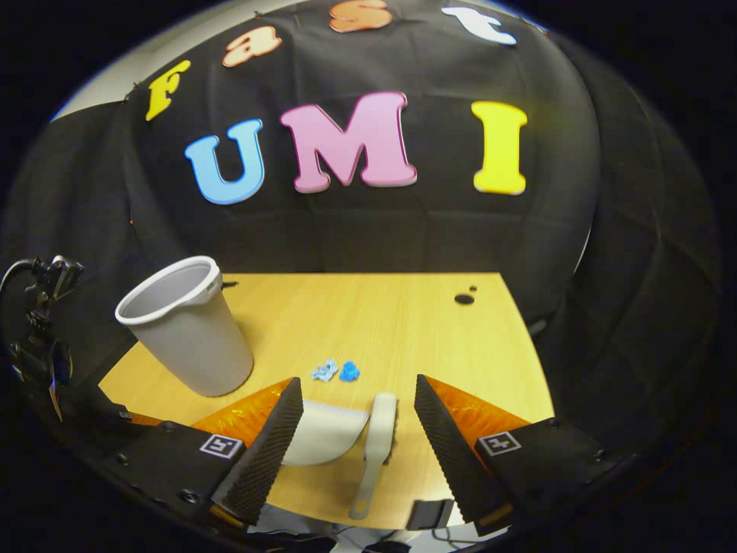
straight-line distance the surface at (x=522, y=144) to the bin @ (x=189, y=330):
74.2 centimeters.
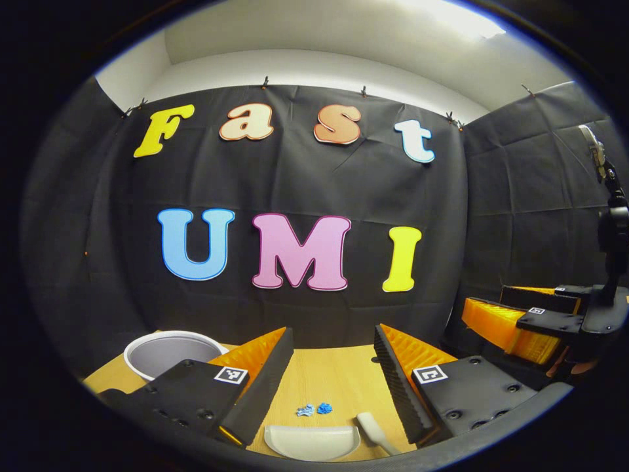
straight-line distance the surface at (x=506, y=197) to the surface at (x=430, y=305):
54.1 centimeters.
